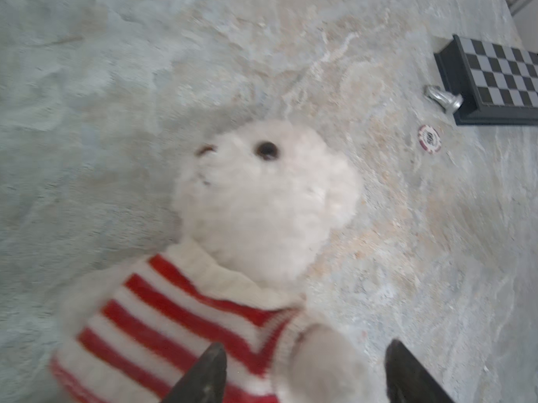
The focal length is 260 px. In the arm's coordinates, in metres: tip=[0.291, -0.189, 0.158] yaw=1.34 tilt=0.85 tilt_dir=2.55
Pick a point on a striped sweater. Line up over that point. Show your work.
Striped sweater: at (184, 304)
Going straight down, the gripper lands at: (238, 321)
Offset right in the picture: about -0.044 m
Offset up in the picture: about 0.015 m
Picture right, in the arm's axes = (cos(yaw), sin(yaw)) = (cos(1.34), sin(1.34)) = (0.229, 0.973)
Picture up, in the arm's axes = (-sin(yaw), cos(yaw)) = (-0.973, 0.229)
Move = offset right * picture right + offset up * picture up = -0.044 * (0.229, 0.973) + 0.015 * (-0.973, 0.229) = (-0.025, -0.039) m
New position = tip + move = (0.291, -0.189) + (-0.025, -0.039) = (0.266, -0.228) m
Length of the move = sqrt((-0.025)^2 + (-0.039)^2) = 0.046 m
Lined up to begin with (within 0.02 m)? 0.046 >= 0.02, so no
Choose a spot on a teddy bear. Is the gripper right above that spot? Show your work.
Teddy bear: at (264, 192)
Going straight down, the gripper lands at: (238, 321)
Offset right in the picture: about -0.004 m
Offset up in the picture: about 0.078 m
Picture right, in the arm's axes = (cos(yaw), sin(yaw)) = (cos(1.34), sin(1.34)) = (0.229, 0.973)
Picture up, in the arm's axes = (-sin(yaw), cos(yaw)) = (-0.973, 0.229)
Move = offset right * picture right + offset up * picture up = -0.004 * (0.229, 0.973) + 0.078 * (-0.973, 0.229) = (-0.077, 0.014) m
New position = tip + move = (0.291, -0.189) + (-0.077, 0.014) = (0.214, -0.175) m
Length of the move = sqrt((-0.077)^2 + 0.014^2) = 0.078 m
Lined up (within 0.02 m)? 0.078 >= 0.02, so no
